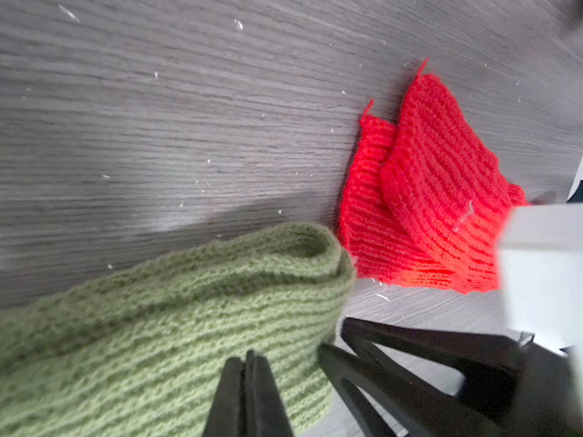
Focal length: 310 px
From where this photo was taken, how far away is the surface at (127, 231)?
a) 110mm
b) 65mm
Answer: a
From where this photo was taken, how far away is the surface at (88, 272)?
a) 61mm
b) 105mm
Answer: b
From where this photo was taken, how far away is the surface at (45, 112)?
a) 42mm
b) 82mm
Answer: b
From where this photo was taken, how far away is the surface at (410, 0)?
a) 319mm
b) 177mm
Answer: b
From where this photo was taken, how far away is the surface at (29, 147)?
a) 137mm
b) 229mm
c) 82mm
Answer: c
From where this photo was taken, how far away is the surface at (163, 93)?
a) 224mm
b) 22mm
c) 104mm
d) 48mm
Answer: c
